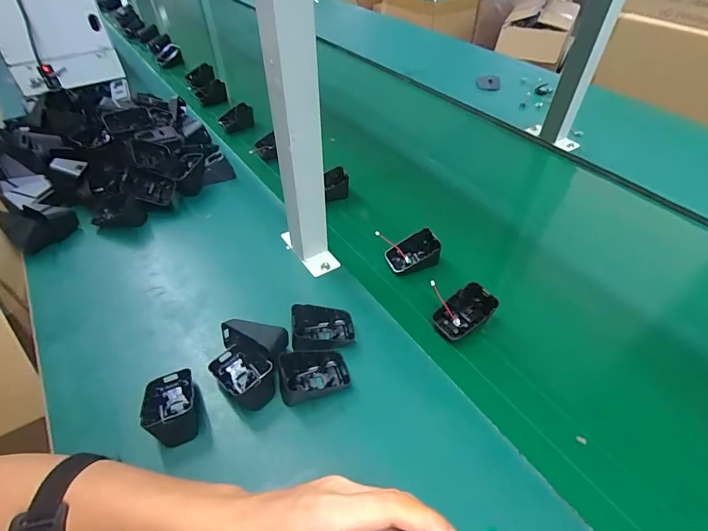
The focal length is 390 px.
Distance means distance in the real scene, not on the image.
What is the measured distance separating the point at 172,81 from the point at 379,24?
0.753 metres

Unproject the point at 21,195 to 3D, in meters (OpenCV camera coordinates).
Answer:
(-0.451, -0.096, 0.532)

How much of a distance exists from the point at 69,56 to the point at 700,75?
4.961 feet

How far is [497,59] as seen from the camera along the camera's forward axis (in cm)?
104.9

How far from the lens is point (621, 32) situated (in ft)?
3.794

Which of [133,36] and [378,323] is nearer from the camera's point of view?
[378,323]

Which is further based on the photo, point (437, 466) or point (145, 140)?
point (145, 140)

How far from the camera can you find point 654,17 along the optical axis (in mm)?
1084

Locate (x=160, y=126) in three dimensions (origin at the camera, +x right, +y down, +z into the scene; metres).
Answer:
(-0.312, -0.223, 0.631)

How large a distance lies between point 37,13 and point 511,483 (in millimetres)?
1002

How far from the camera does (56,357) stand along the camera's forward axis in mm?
416

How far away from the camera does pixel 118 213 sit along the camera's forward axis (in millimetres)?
557

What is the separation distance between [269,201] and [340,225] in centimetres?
12.0

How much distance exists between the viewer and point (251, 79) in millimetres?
1739

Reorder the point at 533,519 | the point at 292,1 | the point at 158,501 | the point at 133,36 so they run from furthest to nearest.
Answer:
the point at 292,1 → the point at 133,36 → the point at 533,519 → the point at 158,501

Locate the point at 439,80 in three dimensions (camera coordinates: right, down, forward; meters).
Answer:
(0.220, -0.476, 1.010)

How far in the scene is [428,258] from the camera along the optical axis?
51.9cm

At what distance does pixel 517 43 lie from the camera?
70.86 inches

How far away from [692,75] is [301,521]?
1437mm

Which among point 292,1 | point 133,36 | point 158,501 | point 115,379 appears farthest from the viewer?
point 292,1

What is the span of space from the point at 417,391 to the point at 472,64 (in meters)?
0.945

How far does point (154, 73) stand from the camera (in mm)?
912

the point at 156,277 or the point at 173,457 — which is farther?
the point at 156,277
